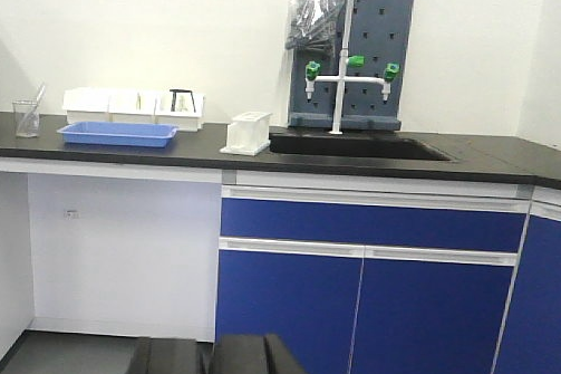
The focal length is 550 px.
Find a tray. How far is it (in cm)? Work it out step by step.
Location: (121, 137)
Edge pixels: (58, 131), (173, 136)
Apparent size = √((173 - 58)² + (136 - 131)²) = 115 px
True size ≈ 31.8 cm
Depth = focal length × true size / apparent size = 550 × 31.8 / 115 = 152.1 cm
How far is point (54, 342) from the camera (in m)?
2.02
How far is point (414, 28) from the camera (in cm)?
197.2
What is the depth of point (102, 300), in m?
1.98
